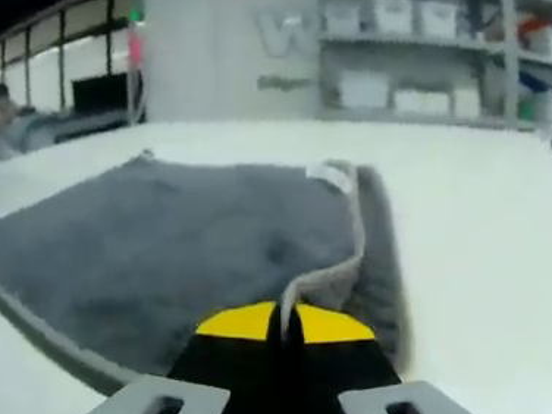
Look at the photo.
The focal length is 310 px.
* **the white table seen at column 520, row 238 depth estimate:** 0.21 m
* **camera depth of point column 90, row 57:** 3.37 m
* **the towel seen at column 169, row 253 depth value:** 0.21 m
* **the towel seen at column 169, row 253 to the white table seen at column 520, row 238 dist:** 0.29 m
* **point column 430, row 90 distance from lens:** 2.38 m
* **point column 33, row 104 observed depth:** 3.78 m
* **point column 435, row 15 distance from lens:** 1.62 m
* **measured depth of point column 256, row 5:** 2.38 m
